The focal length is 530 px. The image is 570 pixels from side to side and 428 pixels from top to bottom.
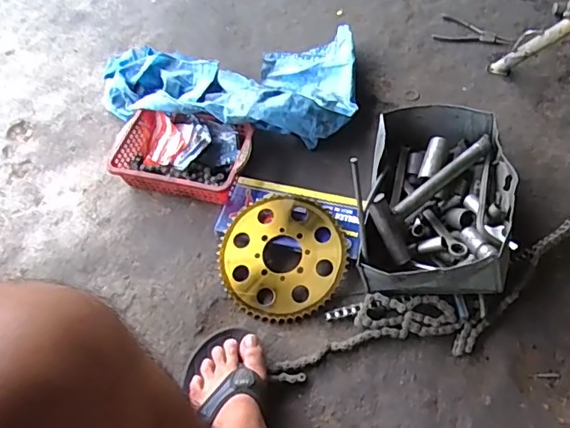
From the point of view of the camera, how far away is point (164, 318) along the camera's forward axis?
32.83 inches

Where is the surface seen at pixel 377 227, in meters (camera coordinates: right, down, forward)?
(0.137, 0.020, 0.777)

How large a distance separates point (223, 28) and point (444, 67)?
511mm

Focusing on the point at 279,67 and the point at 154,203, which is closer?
the point at 154,203

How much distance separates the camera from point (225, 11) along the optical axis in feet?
4.139

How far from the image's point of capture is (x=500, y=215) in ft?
2.636

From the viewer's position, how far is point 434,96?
1042mm

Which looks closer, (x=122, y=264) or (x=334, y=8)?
(x=122, y=264)

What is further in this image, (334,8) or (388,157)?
(334,8)

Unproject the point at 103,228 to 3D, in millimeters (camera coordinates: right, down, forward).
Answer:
(-310, 25, 930)

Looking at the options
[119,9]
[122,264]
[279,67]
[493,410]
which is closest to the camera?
[493,410]

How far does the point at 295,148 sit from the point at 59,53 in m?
0.589

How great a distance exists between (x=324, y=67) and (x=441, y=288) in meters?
0.535

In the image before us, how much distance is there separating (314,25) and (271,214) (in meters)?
0.549

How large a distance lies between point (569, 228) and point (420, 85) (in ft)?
1.355

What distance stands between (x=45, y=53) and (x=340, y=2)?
678 mm

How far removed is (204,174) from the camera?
93.3 centimetres

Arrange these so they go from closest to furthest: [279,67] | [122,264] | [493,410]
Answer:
[493,410] < [122,264] < [279,67]

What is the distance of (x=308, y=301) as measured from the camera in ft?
2.672

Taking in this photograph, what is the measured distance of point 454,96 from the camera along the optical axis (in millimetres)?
1038

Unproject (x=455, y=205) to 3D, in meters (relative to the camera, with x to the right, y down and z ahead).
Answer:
(0.277, -0.013, 0.838)

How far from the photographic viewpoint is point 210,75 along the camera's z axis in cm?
110.0

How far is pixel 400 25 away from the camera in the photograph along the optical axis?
1166 millimetres
